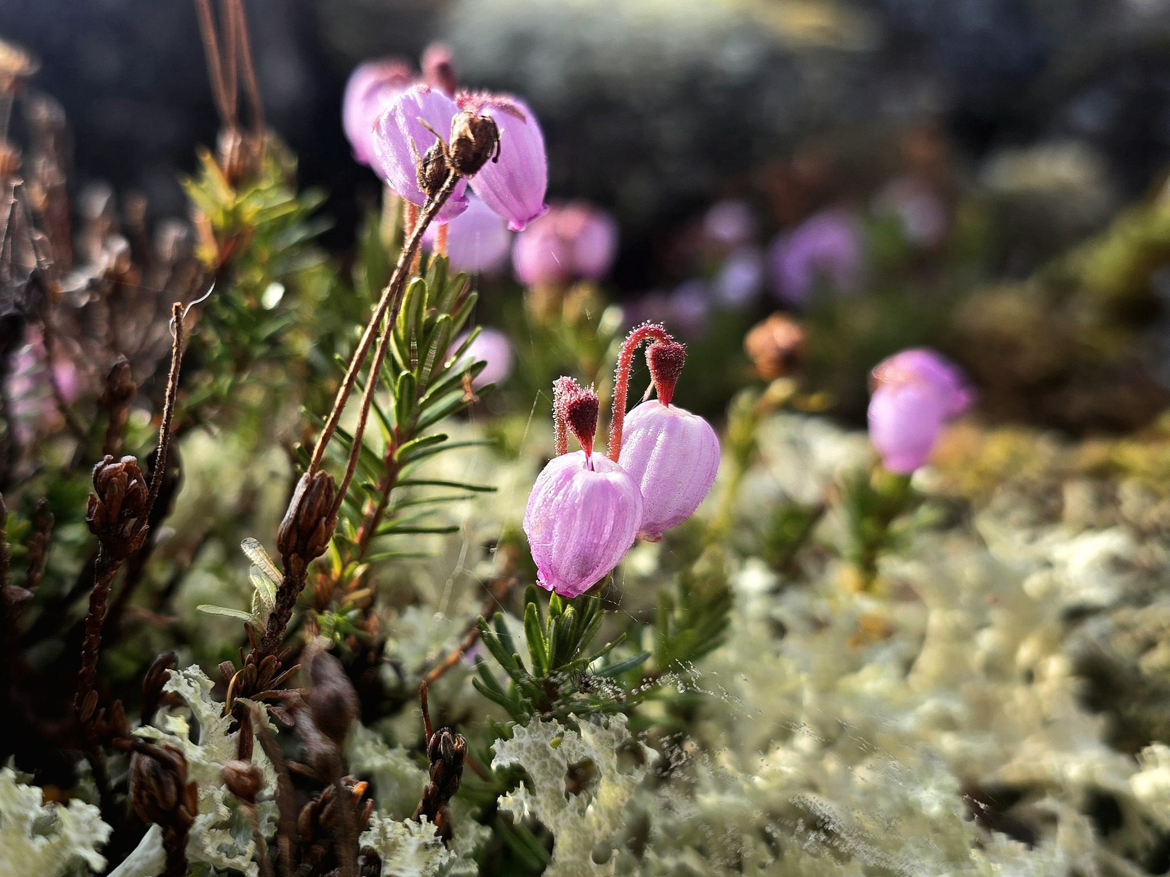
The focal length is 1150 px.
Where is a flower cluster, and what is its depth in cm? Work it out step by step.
Position in the image: (617, 481)
Edges: (551, 588), (685, 350)
Size in the image = sqrt((685 - 551)**2 + (588 - 350)**2) = 273 px
Real size ~ 1.7 cm
Distance from the camera = focal length * real size / size in the image = 1150 * 1.7 / 273 = 7.2 cm
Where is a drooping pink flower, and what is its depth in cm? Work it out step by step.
Position in the image: (579, 504)
Edges: (577, 595), (584, 390)
Size in the image = sqrt((584 - 577)**2 + (595 - 390)**2) = 205 px
Real size ~ 1.3 cm
Distance from the camera = focal length * real size / size in the image = 1150 * 1.3 / 205 = 7.3 cm
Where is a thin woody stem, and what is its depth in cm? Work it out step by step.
Position in the image: (112, 565)
Edges: (77, 712), (179, 302)
Size in the image = sqrt((179 - 77)**2 + (712 - 302)**2) = 422 px
Real size ~ 2.7 cm
Distance from the camera = focal length * real size / size in the image = 1150 * 2.7 / 422 = 7.4 cm
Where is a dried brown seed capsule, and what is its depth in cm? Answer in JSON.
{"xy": [331, 697], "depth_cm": 6.2}
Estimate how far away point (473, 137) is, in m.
0.066
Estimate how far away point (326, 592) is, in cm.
8.5
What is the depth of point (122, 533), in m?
0.071
